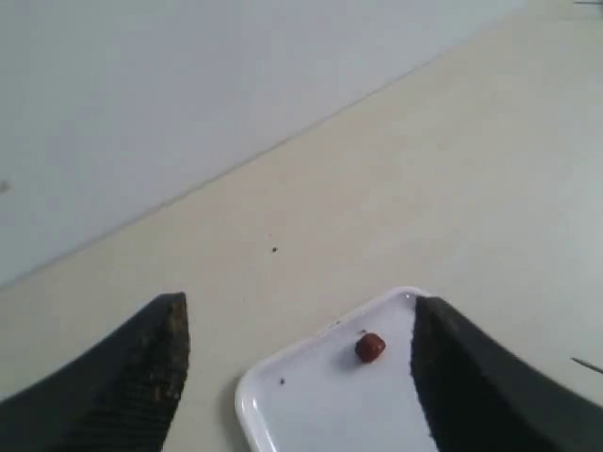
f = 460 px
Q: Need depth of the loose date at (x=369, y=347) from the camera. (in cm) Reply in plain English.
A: The depth of the loose date at (x=369, y=347) is 37.8 centimeters.
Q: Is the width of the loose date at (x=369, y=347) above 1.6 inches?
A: no
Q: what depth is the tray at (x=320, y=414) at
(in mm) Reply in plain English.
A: From where the picture was taken, the tray at (x=320, y=414) is about 370 millimeters away.
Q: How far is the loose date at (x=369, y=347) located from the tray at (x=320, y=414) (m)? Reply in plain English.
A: A string stretched from the loose date at (x=369, y=347) to the tray at (x=320, y=414) would measure 0.065 meters.
